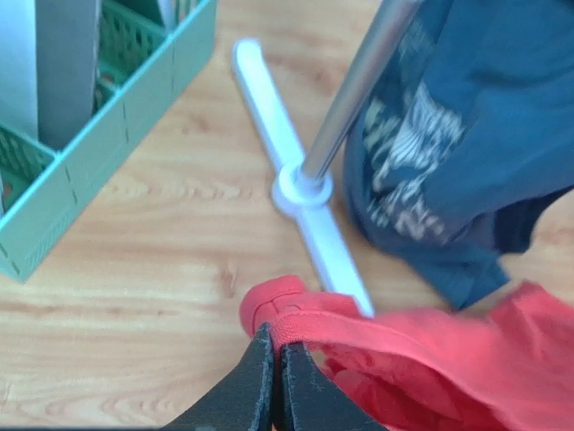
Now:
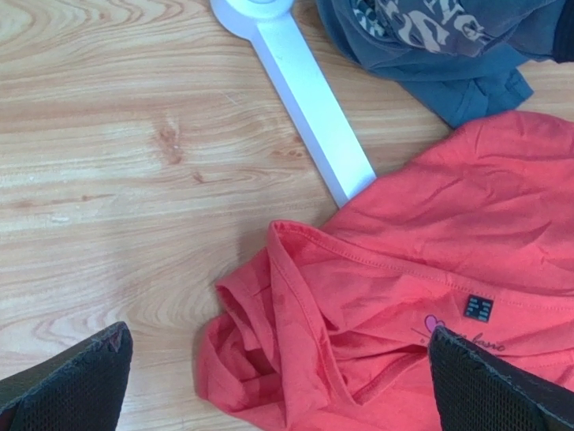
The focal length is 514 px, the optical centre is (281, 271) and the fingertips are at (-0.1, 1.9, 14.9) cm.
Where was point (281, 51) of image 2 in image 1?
[317, 229]
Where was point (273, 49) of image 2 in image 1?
[312, 227]
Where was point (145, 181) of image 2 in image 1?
[205, 306]
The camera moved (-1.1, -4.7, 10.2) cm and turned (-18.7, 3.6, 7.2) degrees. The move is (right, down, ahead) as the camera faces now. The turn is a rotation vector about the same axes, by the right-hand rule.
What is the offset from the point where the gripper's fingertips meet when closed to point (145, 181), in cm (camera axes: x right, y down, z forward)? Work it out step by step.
Match in image 1: (205, 306)
Lens distortion: small
Corrected for the turn = (205, 306) rotated by (18.7, -3.6, -7.2) degrees = (163, 147)
Parallax in y = 147 - 181 = -34 px
Pixels from centre = 147 - 271 = -124 px
Depth = (focal length * move down - pixels from centre * move ahead) / parallax = (514 * (-4.7) - (-124) * 10.2) / (-34) = (-2415.8 - (-1264.8)) / (-34) = -1151 / (-34) = 33.9 cm
Right of the camera = (x - centre x) * depth / focal length = (145 - 281) * 33.9 / 514 = -9.0 cm
Down from the camera = (y - centre y) * depth / focal length = (181 - 271) * 33.9 / 514 = -5.9 cm
Offset = (right, down, depth) - fingertips = (-9.0, -5.9, 33.9) - (-0.1, 1.9, 14.9) = (-8.9, -7.8, 19.0) cm
Between the fingers? no
